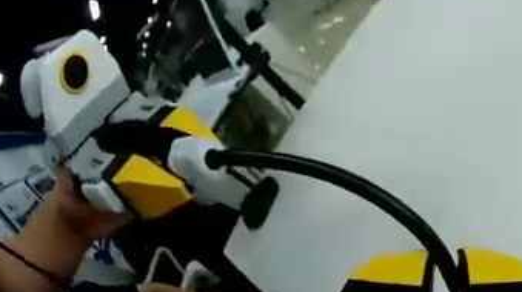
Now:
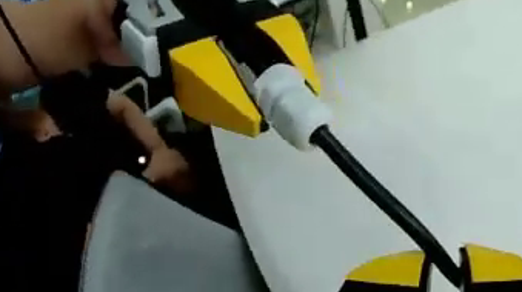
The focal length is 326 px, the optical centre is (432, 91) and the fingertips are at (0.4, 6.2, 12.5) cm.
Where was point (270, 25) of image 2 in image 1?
[169, 120]
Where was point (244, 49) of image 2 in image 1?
[156, 146]
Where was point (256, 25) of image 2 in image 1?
[160, 126]
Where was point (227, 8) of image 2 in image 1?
[139, 129]
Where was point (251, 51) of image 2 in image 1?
[161, 144]
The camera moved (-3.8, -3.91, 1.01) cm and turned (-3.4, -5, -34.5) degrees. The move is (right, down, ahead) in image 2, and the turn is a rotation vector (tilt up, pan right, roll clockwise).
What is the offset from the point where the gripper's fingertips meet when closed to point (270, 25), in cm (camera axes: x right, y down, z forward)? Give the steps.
Same point in image 1: (169, 120)
Lens distortion: too large to triangulate
Depth by eye ≈ 13.4 cm
Right of the camera ≈ -7.4 cm
Down from the camera ≈ -3.0 cm
Offset = (right, down, depth) - fingertips = (-7.4, -3.0, 13.4) - (0.4, 6.2, 12.5) = (-7.8, -9.2, 0.9) cm
If I closed now, would that point be between the fingertips? no
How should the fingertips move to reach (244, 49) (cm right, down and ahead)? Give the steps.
Same point in image 1: (156, 146)
Lens distortion: too large to triangulate
Depth by eye ≈ 13.3 cm
Right of the camera ≈ -8.8 cm
Down from the camera ≈ -1.9 cm
Offset = (right, down, depth) - fingertips = (-8.8, -1.9, 13.3) - (0.4, 6.2, 12.5) = (-9.2, -8.1, 0.8) cm
If I closed now, would that point be between the fingertips? no
